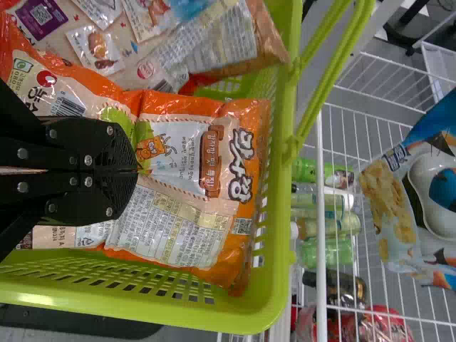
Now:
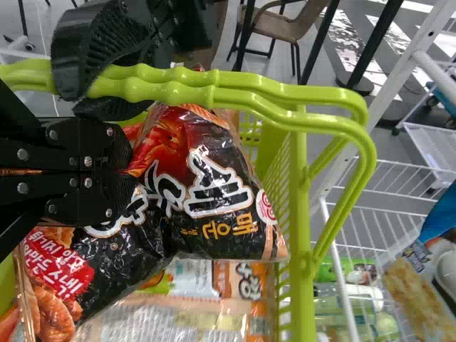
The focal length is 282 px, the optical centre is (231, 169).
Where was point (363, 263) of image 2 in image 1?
[344, 170]
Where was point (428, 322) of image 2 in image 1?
[388, 212]
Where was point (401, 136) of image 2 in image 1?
[414, 57]
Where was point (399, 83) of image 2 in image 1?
out of view
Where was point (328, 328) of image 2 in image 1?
[299, 220]
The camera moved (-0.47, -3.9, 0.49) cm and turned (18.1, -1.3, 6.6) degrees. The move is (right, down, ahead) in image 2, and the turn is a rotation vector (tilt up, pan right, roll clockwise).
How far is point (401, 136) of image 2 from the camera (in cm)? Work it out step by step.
In image 1: (414, 57)
Lens distortion: small
Without the rotation = (414, 57) rotated by (-18.1, 1.3, -6.6) degrees = (400, 132)
Parallax in y = 132 − 136 = -4 px, too small to triangulate
Depth ≈ 194.0 cm
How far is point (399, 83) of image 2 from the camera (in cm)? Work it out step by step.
In image 1: out of view, so can't triangulate
Depth ≈ 33.4 cm
